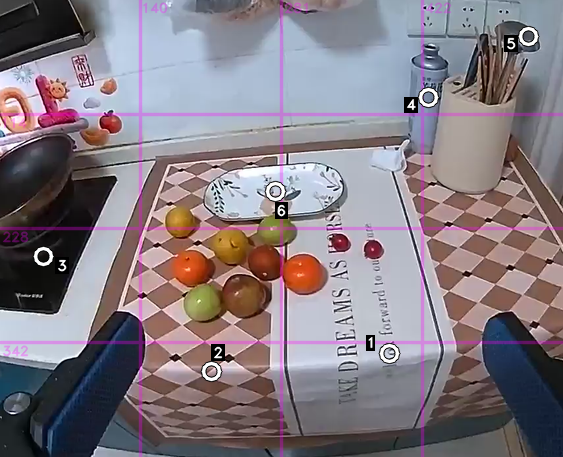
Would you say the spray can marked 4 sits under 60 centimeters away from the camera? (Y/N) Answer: N
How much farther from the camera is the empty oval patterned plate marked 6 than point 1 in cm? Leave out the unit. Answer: 27.7
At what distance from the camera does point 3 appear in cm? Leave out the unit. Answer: 76.5
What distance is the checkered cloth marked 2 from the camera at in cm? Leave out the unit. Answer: 56.6
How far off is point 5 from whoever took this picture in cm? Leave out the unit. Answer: 57.1
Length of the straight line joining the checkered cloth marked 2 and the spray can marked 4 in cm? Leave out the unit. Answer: 66.4
